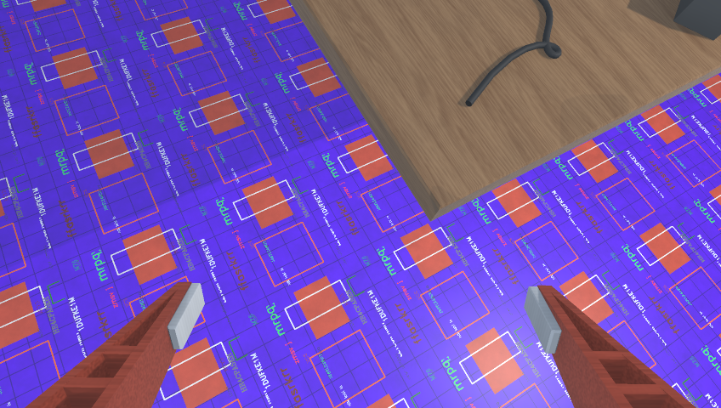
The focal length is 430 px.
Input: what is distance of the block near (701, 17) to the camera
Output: 17.2 inches
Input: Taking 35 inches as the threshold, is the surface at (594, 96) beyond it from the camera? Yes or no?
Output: no
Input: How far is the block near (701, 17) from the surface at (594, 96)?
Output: 6.2 inches
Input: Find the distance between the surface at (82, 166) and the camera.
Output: 48.6 inches
